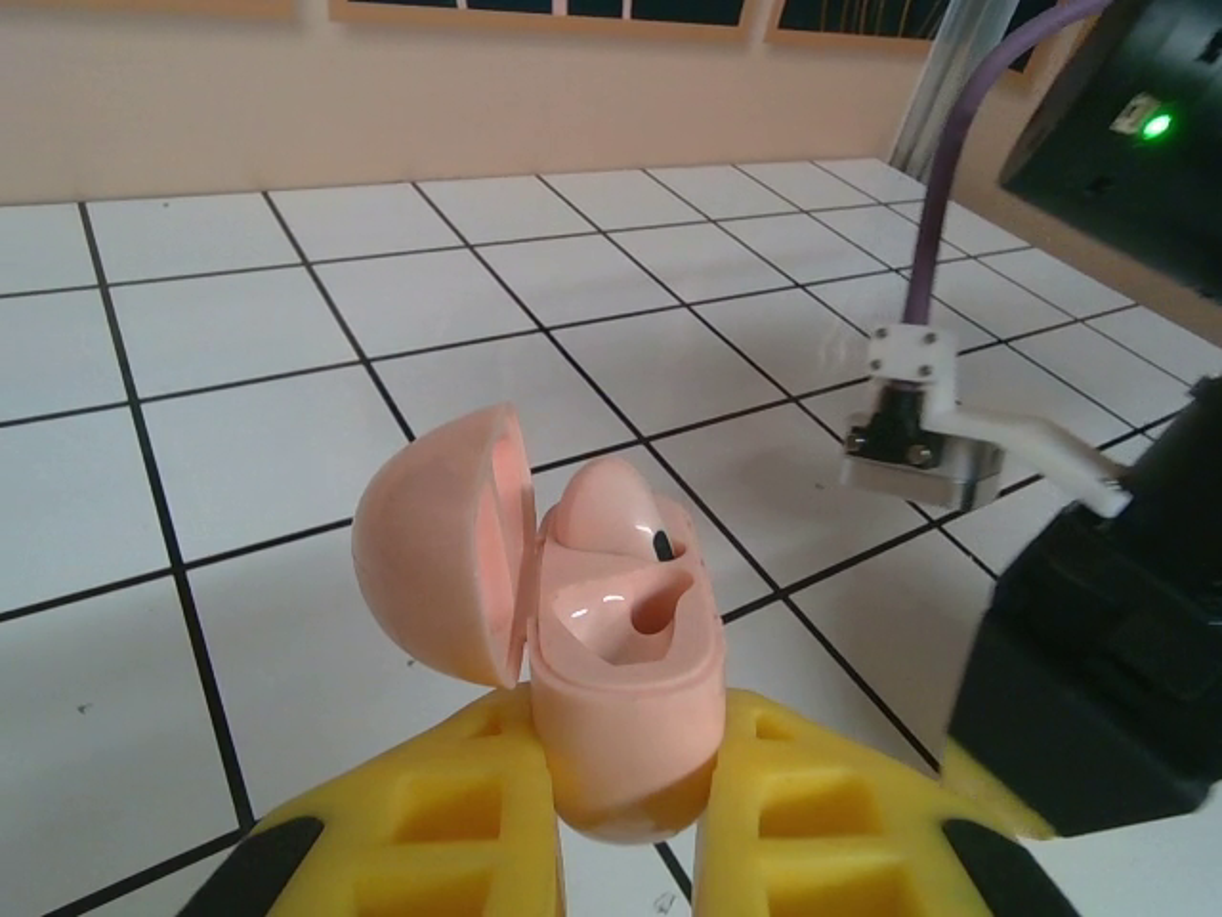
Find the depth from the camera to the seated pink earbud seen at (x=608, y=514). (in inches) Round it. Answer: 4 in
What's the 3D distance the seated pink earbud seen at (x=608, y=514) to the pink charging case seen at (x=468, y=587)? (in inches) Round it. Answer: 1 in
